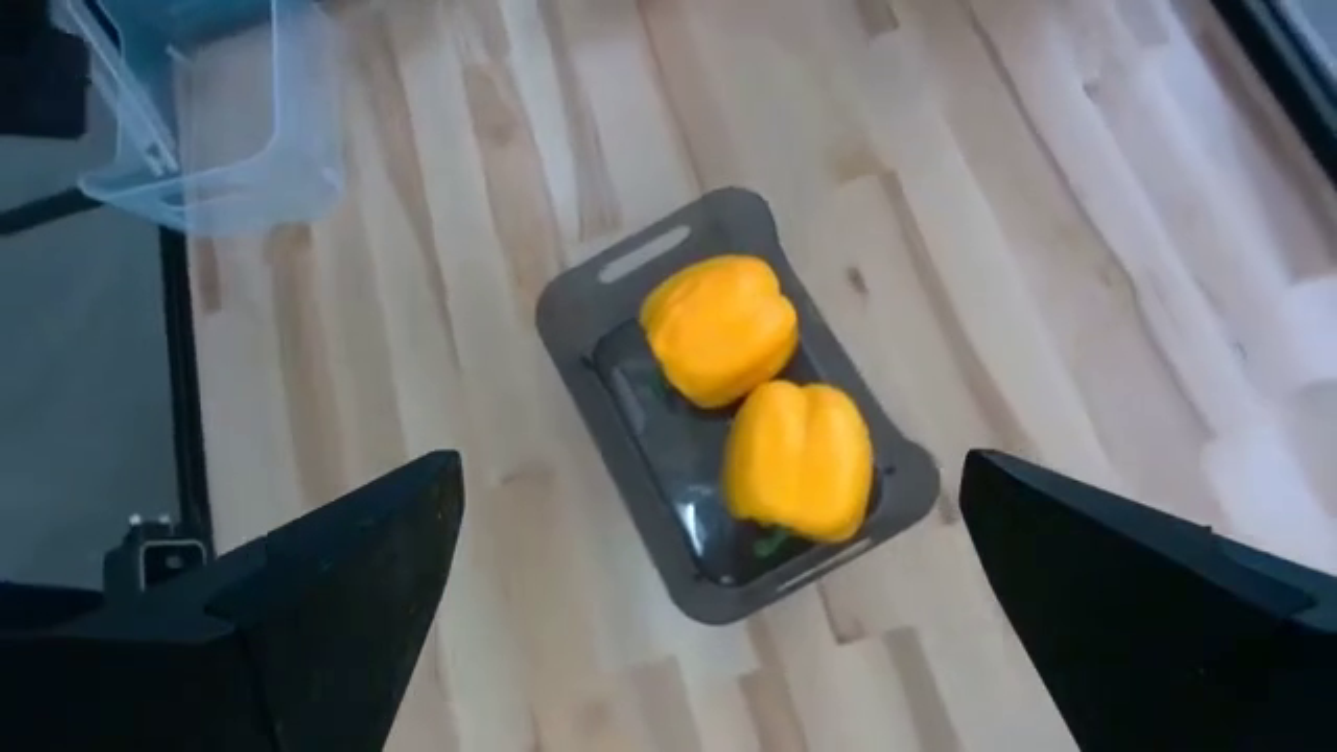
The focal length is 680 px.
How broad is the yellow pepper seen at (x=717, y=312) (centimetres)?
Roughly 7.4 cm.
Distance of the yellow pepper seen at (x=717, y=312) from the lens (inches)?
Roughly 14.0 in.
